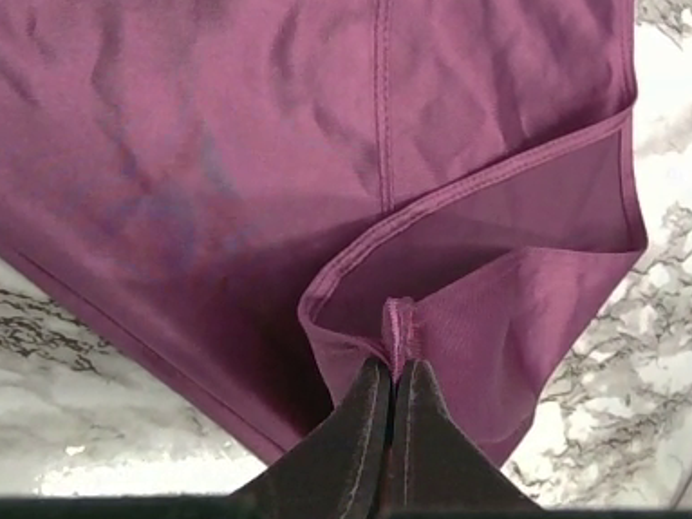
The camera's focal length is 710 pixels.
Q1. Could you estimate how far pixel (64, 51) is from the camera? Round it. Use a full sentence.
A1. The image puts pixel (64, 51) at a depth of 20 centimetres.

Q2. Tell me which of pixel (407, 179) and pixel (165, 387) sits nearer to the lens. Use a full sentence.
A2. In this photo, of pixel (407, 179) and pixel (165, 387), the one closer to the camera is pixel (165, 387).

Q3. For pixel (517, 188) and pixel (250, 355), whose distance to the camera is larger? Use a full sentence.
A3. Looking at pixel (517, 188) and pixel (250, 355), the one further back is pixel (517, 188).

